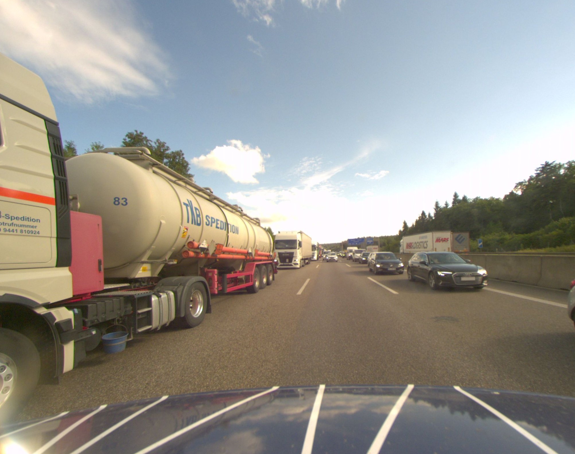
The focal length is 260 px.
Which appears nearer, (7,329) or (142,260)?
(7,329)

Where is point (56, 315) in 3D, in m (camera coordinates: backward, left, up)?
(-3.09, 2.43, -0.97)

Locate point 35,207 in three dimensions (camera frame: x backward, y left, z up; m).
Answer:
(-3.08, 2.50, 0.17)

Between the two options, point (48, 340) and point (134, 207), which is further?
point (134, 207)

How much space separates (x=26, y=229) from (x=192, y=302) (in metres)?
3.59

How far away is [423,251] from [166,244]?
3873cm

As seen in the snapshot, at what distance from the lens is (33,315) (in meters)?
2.90

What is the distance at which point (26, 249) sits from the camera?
9.60 ft

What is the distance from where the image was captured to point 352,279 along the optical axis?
1501cm

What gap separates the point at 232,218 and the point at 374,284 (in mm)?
7322

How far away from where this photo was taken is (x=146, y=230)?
196 inches

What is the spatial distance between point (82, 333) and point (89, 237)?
1.27 m

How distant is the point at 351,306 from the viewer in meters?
7.56

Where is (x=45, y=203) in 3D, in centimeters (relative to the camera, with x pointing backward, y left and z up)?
(-320, 250, 22)

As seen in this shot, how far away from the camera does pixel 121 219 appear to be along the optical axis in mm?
4845

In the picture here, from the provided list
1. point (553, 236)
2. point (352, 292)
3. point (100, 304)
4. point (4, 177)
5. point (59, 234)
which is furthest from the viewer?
point (553, 236)

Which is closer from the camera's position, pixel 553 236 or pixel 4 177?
pixel 4 177

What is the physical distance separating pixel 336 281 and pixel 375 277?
270 cm

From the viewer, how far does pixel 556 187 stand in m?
66.6

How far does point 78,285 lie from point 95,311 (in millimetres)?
589

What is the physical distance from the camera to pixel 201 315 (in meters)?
6.17

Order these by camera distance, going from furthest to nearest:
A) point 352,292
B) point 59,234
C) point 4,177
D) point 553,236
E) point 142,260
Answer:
point 553,236 > point 352,292 > point 142,260 > point 59,234 > point 4,177

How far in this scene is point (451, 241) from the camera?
30.7 metres
